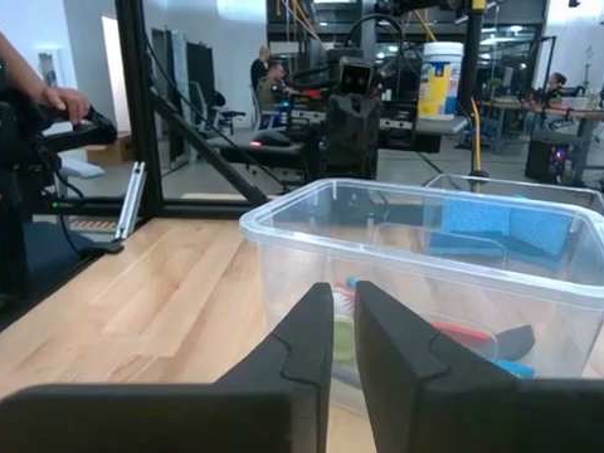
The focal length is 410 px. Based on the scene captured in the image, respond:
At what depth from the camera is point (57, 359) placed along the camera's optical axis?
0.38 m

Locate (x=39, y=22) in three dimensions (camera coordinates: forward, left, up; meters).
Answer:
(4.606, 2.972, 2.318)

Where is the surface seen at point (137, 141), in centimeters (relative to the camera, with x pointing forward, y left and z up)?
(73.8, 29.7, 15.4)

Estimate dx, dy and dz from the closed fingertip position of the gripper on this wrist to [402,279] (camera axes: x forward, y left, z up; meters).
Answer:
(0.136, -0.049, -0.013)

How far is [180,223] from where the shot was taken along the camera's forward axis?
0.76m

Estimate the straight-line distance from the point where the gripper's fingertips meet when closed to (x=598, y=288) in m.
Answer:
0.17

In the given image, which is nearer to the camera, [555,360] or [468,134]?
[555,360]

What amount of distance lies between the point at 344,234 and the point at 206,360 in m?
0.19

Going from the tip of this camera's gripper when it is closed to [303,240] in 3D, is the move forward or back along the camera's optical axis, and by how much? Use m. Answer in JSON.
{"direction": "forward", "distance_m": 0.158}

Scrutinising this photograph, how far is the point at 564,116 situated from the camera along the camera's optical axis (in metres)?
4.75

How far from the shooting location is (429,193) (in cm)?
39.3

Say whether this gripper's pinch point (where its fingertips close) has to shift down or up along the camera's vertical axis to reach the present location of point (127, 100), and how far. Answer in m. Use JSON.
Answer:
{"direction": "up", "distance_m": 0.241}

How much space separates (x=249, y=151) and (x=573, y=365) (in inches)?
43.49

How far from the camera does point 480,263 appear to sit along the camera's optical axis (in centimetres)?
37.8

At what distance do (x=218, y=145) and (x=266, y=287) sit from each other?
104.3 centimetres

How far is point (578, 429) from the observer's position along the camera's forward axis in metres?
0.04

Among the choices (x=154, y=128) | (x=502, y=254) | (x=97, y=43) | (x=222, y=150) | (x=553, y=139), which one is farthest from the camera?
(x=97, y=43)

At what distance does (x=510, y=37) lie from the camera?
17.021 ft

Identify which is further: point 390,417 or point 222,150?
point 222,150

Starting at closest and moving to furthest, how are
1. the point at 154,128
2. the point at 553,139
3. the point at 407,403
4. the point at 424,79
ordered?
the point at 407,403 < the point at 154,128 < the point at 424,79 < the point at 553,139

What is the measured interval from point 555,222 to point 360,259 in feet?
0.69

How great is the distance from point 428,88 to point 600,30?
16.479 ft

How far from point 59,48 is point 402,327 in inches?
234.47

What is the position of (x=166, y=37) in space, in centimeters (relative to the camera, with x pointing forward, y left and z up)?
(546.8, 181.7, 254.5)

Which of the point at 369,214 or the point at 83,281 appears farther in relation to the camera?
the point at 83,281

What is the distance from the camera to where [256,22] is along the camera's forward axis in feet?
18.71

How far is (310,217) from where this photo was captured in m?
0.40
